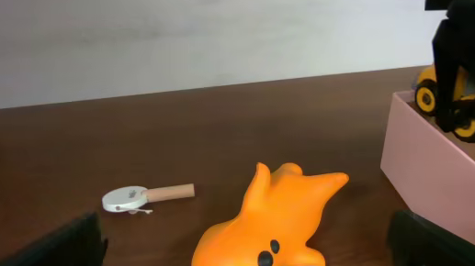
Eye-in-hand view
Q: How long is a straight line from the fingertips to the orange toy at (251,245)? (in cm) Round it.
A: Roughly 13 cm
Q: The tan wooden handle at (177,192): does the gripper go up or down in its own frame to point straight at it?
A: Down
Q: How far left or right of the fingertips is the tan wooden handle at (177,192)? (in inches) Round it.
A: 3 in left
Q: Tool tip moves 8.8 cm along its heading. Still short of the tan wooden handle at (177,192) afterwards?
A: Yes
